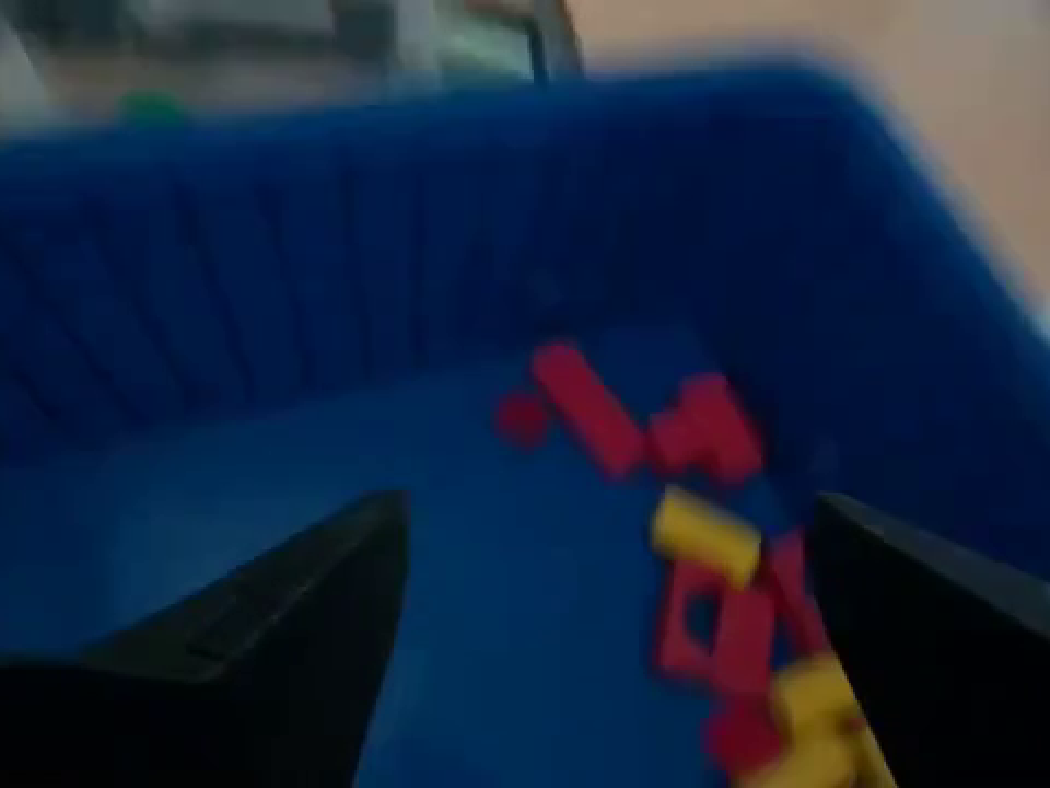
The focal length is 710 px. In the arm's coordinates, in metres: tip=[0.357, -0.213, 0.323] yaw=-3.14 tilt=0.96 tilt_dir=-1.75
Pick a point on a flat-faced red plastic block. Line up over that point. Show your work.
Flat-faced red plastic block: pixel (589, 408)
Going straight down, the gripper lands at: (416, 748)
Gap right in the image ≈ 0.086 m
Gap up in the image ≈ 0.193 m
Image right, in the arm's axes = (cos(yaw), sin(yaw)) = (cos(-3.14), sin(-3.14)) = (-1.000, -0.002)
Image up, in the arm's axes = (-sin(yaw), cos(yaw)) = (0.002, -1.000)
Move = gap right × image right + gap up × image up = 0.086 × (-1.000, -0.002) + 0.193 × (0.002, -1.000) = (-0.086, -0.193) m
Goal = tip + move = (0.357, -0.213) + (-0.086, -0.193) = (0.271, -0.406) m
Length of the move = √((-0.086)² + (-0.193)²) = 0.211 m
Lined up before moving (within 0.02 m)? 0.211 ≥ 0.02, so no
